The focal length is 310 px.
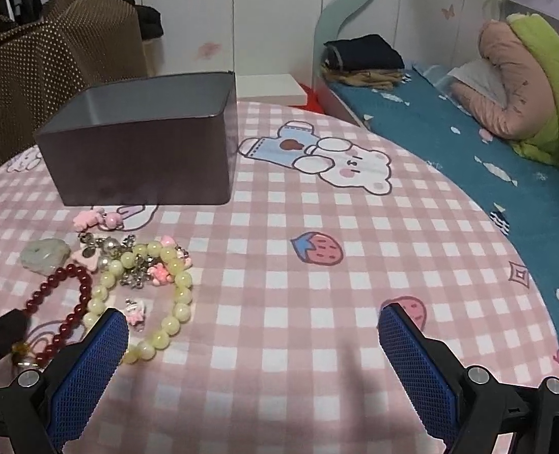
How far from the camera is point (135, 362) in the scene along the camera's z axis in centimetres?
13.5

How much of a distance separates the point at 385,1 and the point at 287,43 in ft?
1.801

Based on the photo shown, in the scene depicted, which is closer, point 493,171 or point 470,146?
point 493,171

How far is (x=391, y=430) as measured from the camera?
0.384ft

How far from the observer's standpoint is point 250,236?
20.0cm

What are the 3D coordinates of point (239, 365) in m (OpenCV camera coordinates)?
(-0.018, 0.066, 0.140)

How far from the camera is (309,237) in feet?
0.661

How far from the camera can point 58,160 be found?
18.4 cm

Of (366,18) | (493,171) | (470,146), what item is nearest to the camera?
(493,171)

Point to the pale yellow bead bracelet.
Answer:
(179, 299)

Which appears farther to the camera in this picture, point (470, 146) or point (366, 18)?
point (366, 18)

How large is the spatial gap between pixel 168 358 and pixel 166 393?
19 millimetres

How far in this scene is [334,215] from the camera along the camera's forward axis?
8.57 inches

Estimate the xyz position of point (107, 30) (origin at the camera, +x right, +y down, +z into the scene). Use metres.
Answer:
(-0.461, -0.547, 0.649)

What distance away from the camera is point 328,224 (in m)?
0.211

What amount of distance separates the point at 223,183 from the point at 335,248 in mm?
85

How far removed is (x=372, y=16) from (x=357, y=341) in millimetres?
1573

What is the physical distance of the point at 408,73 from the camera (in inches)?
55.32
